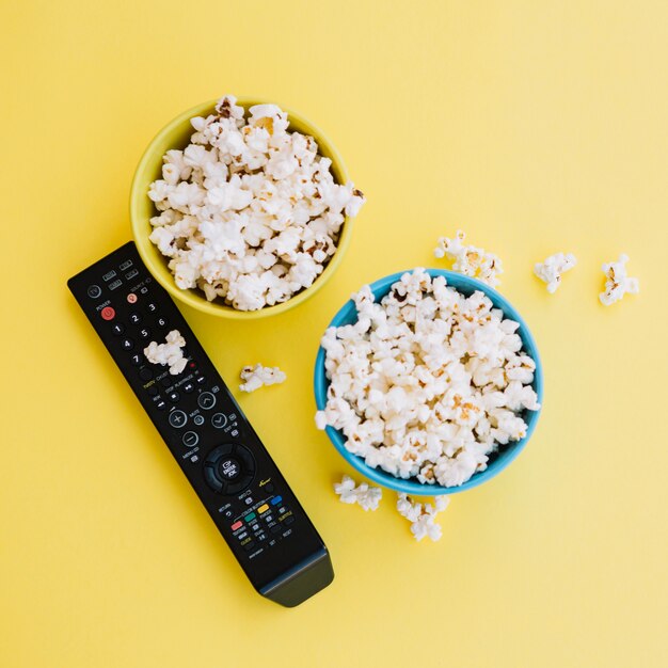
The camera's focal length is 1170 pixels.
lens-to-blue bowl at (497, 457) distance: 0.627 metres
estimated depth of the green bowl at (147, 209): 0.640 metres
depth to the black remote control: 0.672 metres
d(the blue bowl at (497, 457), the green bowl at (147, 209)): 0.233 metres
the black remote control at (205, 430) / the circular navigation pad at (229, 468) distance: 0.026 metres
